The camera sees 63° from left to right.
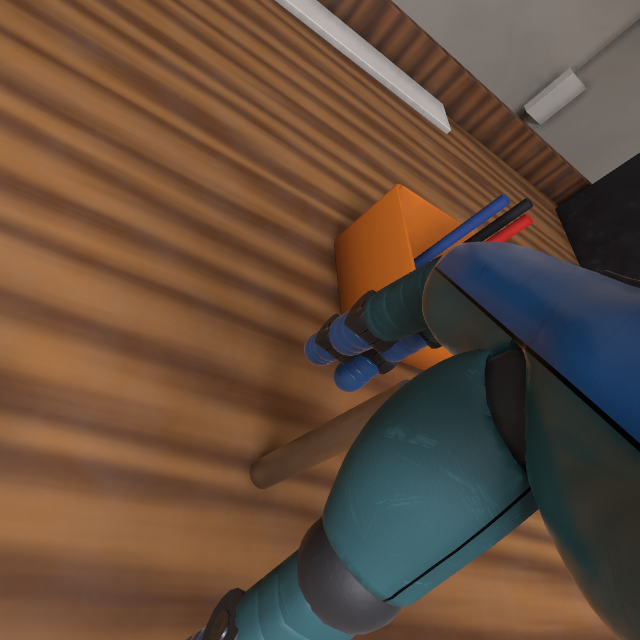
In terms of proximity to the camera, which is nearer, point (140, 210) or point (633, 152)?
point (140, 210)

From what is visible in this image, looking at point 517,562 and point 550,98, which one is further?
point 550,98

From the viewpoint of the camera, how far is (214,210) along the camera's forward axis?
44.9cm

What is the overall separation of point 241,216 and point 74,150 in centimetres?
14.3

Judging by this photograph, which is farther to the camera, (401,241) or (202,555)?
(401,241)

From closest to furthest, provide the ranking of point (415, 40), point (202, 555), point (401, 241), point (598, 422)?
point (598, 422) → point (202, 555) → point (401, 241) → point (415, 40)

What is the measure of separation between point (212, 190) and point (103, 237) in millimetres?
127

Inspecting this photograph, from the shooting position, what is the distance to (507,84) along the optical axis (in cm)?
207.9

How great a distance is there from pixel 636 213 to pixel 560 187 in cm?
19.1

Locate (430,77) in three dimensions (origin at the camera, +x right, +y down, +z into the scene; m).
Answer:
(0.202, -0.442, 0.944)

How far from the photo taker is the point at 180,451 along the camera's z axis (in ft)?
1.057

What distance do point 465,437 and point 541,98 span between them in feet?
7.484

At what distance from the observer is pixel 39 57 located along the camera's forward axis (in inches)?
15.94

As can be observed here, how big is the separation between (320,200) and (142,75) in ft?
0.688

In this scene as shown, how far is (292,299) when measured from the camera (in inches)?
18.05

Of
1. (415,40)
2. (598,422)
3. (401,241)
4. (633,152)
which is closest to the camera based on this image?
(598,422)

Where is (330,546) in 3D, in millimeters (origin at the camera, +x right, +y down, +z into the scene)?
(2, 42, 95)

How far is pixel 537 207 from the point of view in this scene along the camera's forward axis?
43.74 inches

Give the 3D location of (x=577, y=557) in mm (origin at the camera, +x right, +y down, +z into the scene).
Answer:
(33, 30, 66)

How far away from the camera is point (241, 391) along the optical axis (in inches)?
14.74

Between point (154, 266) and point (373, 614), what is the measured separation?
32.8 centimetres

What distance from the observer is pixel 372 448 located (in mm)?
90

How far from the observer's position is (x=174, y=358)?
35.2 centimetres
